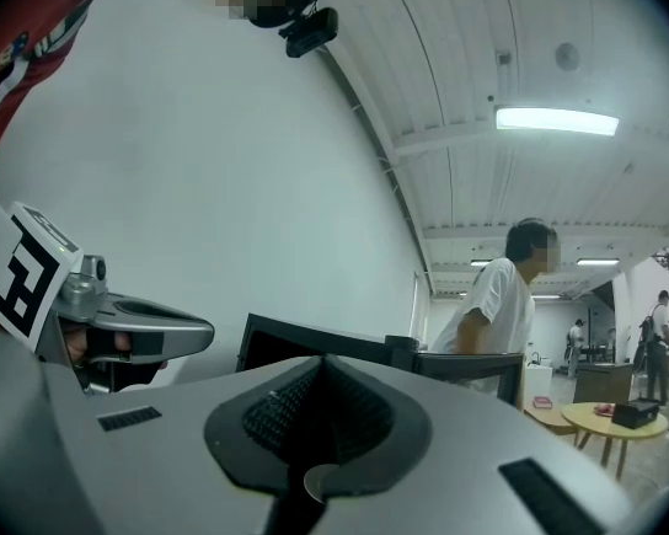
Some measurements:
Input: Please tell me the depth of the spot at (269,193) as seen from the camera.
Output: 83 centimetres
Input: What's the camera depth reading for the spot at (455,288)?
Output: 503 centimetres
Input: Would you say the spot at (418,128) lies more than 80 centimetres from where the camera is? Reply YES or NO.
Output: YES
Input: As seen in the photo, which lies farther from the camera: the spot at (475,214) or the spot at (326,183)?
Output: The spot at (475,214)
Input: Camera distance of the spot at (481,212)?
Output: 300 centimetres
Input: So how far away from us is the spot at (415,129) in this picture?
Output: 181 centimetres
